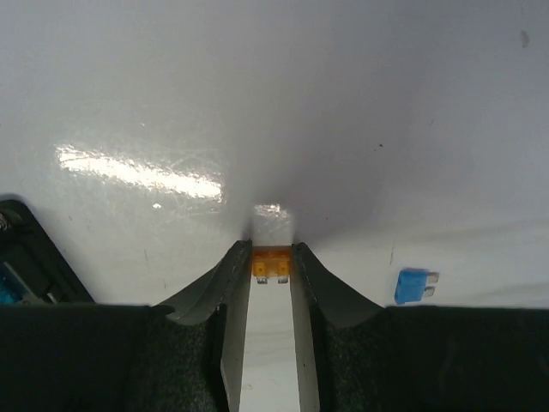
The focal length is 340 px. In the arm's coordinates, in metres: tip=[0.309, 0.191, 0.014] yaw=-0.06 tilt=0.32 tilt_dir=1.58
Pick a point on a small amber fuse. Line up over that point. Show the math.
Small amber fuse: pixel (271, 262)
Where the gripper would land: (264, 249)
Gap right in the image ~ 0.003 m
Gap up in the image ~ -0.005 m
Image right, in the arm's axes = (cos(yaw), sin(yaw)) = (cos(-0.06), sin(-0.06)) = (0.998, -0.060)
Image up, in the arm's axes = (-sin(yaw), cos(yaw)) = (0.060, 0.998)
Move = gap right * image right + gap up * image up = 0.003 * (0.998, -0.060) + (-0.005) * (0.060, 0.998) = (0.003, -0.005) m
New position = tip + move = (0.309, 0.191) + (0.003, -0.005) = (0.312, 0.186) m
Length of the move = sqrt(0.003**2 + (-0.005)**2) = 0.006 m
Lined up already (within 0.02 m)? 0.006 < 0.02, so yes
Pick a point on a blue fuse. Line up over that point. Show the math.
Blue fuse: pixel (413, 287)
Where the gripper would land: (264, 249)
Gap right in the image ~ 0.071 m
Gap up in the image ~ -0.026 m
Image right, in the arm's axes = (cos(yaw), sin(yaw)) = (cos(-0.06), sin(-0.06)) = (0.998, -0.060)
Image up, in the arm's axes = (-sin(yaw), cos(yaw)) = (0.060, 0.998)
Move = gap right * image right + gap up * image up = 0.071 * (0.998, -0.060) + (-0.026) * (0.060, 0.998) = (0.069, -0.030) m
New position = tip + move = (0.309, 0.191) + (0.069, -0.030) = (0.378, 0.161) m
Length of the move = sqrt(0.069**2 + (-0.030)**2) = 0.075 m
Lined up already (within 0.02 m)? 0.075 >= 0.02, so no
